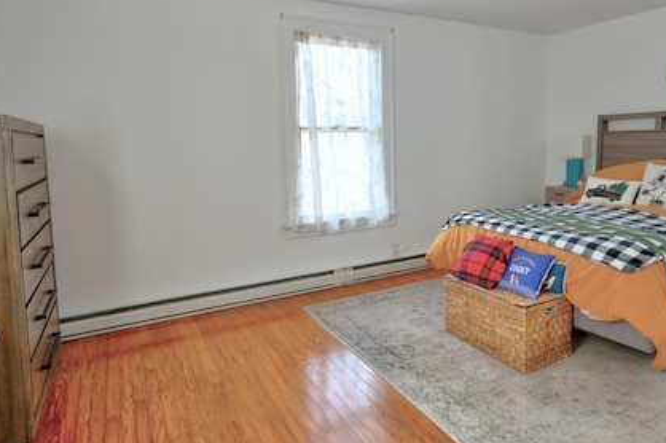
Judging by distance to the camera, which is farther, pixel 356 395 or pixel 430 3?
pixel 430 3

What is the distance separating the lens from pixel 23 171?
2247mm

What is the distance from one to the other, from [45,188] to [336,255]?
7.06ft

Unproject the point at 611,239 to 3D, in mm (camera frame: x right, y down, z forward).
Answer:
(1514, 98, 2343)

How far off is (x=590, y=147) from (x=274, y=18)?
11.0ft

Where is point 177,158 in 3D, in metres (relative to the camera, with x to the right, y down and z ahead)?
(-1.11, -0.47, 3.38)

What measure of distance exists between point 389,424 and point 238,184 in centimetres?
216

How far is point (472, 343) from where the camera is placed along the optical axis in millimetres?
2707

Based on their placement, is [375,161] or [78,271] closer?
[78,271]

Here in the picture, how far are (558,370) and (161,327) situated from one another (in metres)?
2.55

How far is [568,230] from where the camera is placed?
2.63 metres

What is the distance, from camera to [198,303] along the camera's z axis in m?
3.50

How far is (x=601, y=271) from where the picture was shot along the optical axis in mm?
2259

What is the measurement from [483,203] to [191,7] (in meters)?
3.28

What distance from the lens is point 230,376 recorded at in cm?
259

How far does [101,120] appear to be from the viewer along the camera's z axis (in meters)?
3.14

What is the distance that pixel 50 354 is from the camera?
2.66 metres

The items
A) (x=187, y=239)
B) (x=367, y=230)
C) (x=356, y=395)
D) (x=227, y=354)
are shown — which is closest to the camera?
(x=356, y=395)

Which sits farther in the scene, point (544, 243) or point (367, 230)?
point (367, 230)

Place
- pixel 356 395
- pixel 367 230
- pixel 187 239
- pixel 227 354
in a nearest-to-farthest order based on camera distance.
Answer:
1. pixel 356 395
2. pixel 227 354
3. pixel 187 239
4. pixel 367 230

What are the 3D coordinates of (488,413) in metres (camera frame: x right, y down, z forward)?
(0.72, 0.87, 2.08)

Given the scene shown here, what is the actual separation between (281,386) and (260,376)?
0.17m

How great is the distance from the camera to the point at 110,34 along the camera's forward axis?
121 inches
